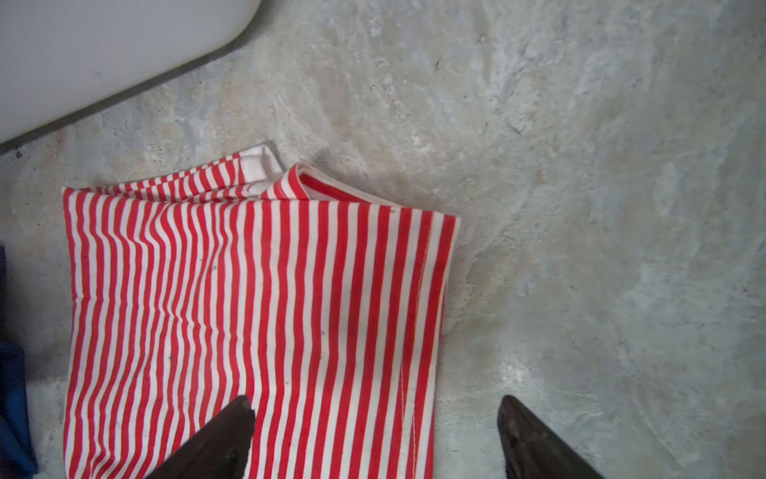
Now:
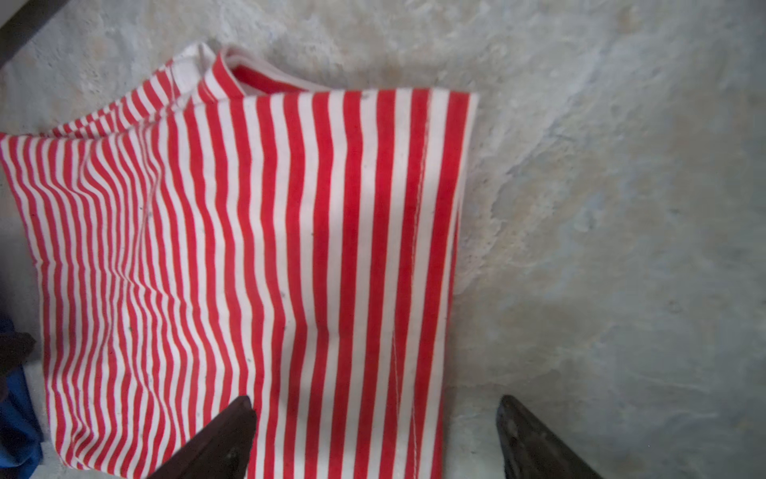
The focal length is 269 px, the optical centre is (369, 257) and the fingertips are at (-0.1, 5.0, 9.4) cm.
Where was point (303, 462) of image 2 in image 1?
[329, 462]
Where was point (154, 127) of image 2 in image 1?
[233, 208]
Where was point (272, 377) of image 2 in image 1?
[306, 396]
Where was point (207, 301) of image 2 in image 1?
[258, 336]
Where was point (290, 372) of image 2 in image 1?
[323, 392]
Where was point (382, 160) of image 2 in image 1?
[399, 248]
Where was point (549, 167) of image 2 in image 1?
[501, 255]
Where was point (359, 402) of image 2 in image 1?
[375, 413]
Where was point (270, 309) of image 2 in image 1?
[310, 343]
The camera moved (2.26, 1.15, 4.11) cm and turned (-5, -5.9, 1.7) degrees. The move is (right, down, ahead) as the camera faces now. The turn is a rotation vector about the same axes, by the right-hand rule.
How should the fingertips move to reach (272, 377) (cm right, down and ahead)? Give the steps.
Same point in image 1: (306, 396)
Lens distortion: small
Without the rotation = (306, 396) rotated by (5, 5.9, -1.7) degrees = (340, 367)
Disparity in x = 340 - 272 = 68 px
Pixels from centre = 340 - 369 = -29 px
Depth = (focal length · move right - pixels from centre · move ahead) / disparity = (269 · 2.26 - (-29) · 4.11) / 68 = (607.94 - (-119.19)) / 68 = 727.13 / 68 = 10.7 cm
Right of the camera ≈ -3.8 cm
Down from the camera ≈ 4.4 cm
From the fingertips = (right, down, depth) - fingertips = (-3.8, 4.4, 10.7) - (-0.1, 5.0, 9.4) = (-3.7, -0.6, 1.3) cm
Between the fingers? maybe
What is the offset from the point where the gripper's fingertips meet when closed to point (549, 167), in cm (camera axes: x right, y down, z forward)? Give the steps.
Same point in image 1: (501, 255)
Lens distortion: small, but non-square pixels can throw off triangulation
Depth by eye ≈ 8.3 cm
Right of the camera ≈ 5.6 cm
Down from the camera ≈ -2.6 cm
From the fingertips = (right, down, depth) - fingertips = (5.6, -2.6, 8.3) - (-0.1, 5.0, 9.4) = (5.7, -7.6, -1.1) cm
Between the fingers? no
